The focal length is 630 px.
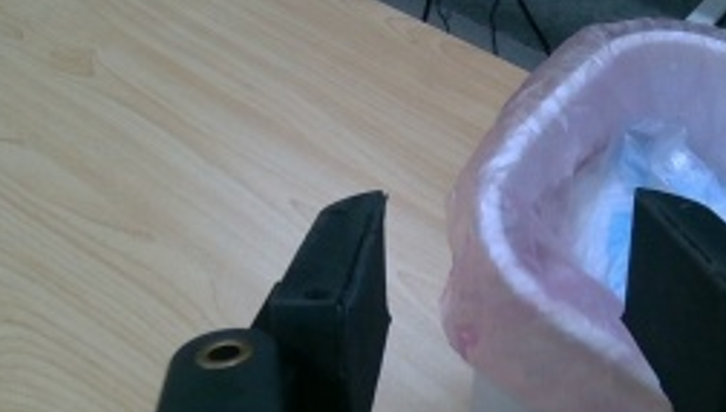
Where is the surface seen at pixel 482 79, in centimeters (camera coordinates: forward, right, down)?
(42.2, 8.2, -8.7)

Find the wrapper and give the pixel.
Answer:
(669, 182)

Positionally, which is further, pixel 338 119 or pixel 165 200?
pixel 338 119

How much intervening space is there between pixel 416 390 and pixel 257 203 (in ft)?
0.457

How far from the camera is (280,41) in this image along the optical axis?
1.475 ft

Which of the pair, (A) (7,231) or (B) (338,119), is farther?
(B) (338,119)

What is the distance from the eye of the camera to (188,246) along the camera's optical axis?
343 millimetres

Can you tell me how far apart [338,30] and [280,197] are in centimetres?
15.8

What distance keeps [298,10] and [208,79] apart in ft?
0.310

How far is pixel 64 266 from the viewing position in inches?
13.34

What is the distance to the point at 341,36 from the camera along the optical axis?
1.488ft

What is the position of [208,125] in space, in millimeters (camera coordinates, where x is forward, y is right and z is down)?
(399, -92, -49)

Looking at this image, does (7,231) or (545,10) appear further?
(545,10)

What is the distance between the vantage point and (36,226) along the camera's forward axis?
35.5cm

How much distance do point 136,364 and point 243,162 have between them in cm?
12.8

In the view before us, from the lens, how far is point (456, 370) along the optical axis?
29.2 centimetres

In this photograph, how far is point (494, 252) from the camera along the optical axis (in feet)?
0.483

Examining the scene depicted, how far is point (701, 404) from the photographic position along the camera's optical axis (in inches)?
2.85
